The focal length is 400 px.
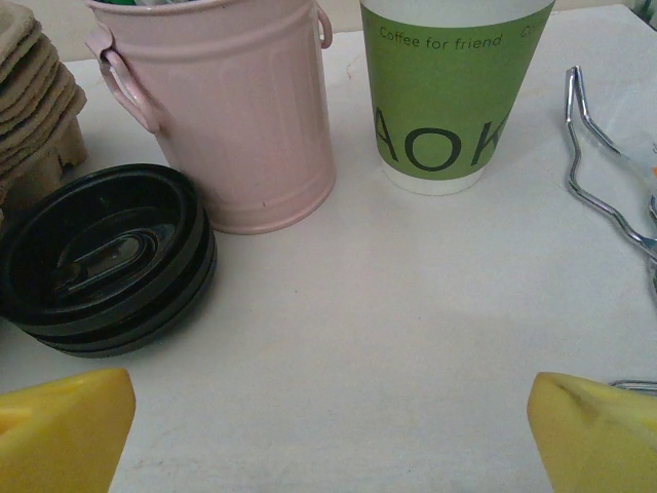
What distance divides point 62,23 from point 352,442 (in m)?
0.47

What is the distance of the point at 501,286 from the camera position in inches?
7.25

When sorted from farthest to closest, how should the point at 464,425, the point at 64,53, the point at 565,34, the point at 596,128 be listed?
the point at 64,53
the point at 565,34
the point at 596,128
the point at 464,425

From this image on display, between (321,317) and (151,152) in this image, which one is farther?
(151,152)

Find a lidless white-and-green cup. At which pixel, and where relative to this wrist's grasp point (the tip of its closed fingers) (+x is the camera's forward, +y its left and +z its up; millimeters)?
[453, 92], offset (76, -52, 99)

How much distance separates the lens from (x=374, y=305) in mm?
184

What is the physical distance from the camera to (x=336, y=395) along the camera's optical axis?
0.16 m

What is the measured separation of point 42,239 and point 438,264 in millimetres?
186

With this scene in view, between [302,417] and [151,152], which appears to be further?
[151,152]

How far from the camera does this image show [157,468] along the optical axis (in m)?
0.15

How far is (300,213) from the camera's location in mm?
218

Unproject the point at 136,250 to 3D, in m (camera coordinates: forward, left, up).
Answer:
(0.184, 0.087, -0.002)

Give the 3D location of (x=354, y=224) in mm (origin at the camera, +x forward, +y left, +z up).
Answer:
(217, -15, 12)

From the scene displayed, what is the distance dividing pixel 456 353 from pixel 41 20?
48.8 centimetres

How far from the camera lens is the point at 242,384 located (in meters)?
0.17

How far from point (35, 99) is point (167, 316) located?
0.14 m

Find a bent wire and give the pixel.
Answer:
(600, 202)

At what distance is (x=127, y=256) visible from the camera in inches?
7.23

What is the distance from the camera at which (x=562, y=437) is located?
0.08 metres
